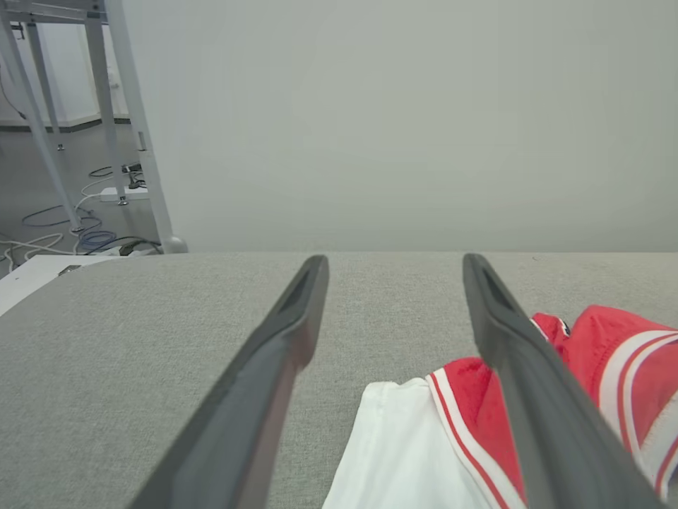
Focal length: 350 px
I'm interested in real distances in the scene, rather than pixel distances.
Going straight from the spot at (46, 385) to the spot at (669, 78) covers 36.2 in.
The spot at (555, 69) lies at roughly 20.5 in from the camera.
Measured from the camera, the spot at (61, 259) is 32.2 in away.
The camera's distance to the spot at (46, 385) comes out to 11.3 in.
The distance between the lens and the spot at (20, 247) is 47.0 in.
